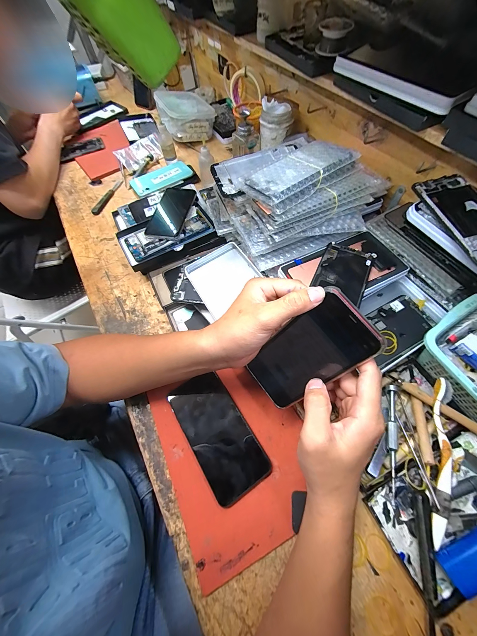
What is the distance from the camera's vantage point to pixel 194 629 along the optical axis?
13.21 inches

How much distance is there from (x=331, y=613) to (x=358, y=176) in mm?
481

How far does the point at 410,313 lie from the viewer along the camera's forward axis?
1.177 feet

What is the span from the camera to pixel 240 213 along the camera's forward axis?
40.7 cm

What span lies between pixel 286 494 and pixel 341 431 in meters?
0.138

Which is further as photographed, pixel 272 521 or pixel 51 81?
pixel 51 81

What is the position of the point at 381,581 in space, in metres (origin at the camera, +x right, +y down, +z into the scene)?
(0.151, 0.277, 0.260)

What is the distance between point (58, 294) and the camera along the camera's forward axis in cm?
76.3

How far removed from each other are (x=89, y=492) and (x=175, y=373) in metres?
0.202

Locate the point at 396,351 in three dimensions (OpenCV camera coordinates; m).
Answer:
(0.226, 0.047, 0.338)

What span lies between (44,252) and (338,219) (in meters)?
0.709

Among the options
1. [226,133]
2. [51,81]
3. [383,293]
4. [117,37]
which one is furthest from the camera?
[51,81]

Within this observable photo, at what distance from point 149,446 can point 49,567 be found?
0.414 feet

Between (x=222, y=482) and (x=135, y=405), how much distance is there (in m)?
0.159

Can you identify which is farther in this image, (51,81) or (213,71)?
(51,81)

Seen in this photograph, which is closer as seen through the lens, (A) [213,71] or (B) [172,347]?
(B) [172,347]

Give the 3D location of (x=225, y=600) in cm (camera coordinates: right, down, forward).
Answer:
(-1.2, 29.3, 26.1)

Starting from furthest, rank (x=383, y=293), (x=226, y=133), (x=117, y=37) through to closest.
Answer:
(x=226, y=133) → (x=383, y=293) → (x=117, y=37)

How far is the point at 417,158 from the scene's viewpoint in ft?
1.192

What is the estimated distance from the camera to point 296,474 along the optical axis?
302 mm

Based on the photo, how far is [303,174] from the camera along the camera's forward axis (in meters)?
0.319

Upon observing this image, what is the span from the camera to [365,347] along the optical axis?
0.727 feet

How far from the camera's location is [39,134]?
58.8 cm
